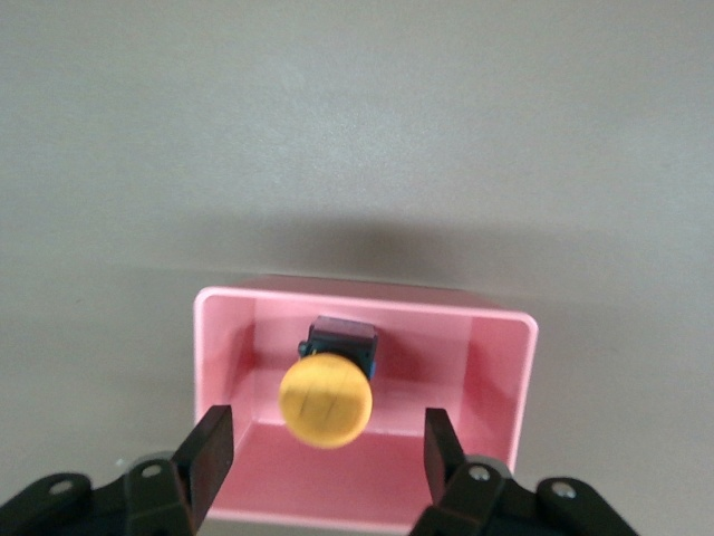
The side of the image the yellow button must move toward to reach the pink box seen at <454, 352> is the right.
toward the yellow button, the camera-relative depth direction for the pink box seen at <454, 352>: closer
